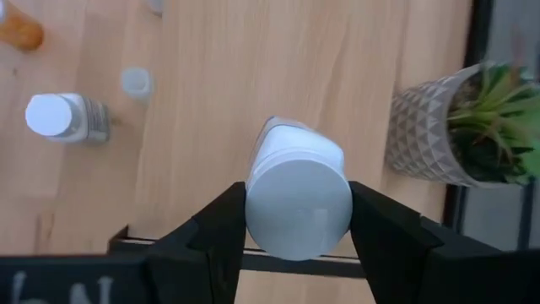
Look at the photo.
Q: distance between the spot at (474, 55) and the plant pot at (426, 127)?
8.6 inches

Need depth of the spot at (321, 213) from the camera.
3.7 inches

How far does the camera sit from the plant pot at (426, 127)?
11.4 inches

In this picture, how far from the camera is the spot at (510, 127)?
9.6 inches

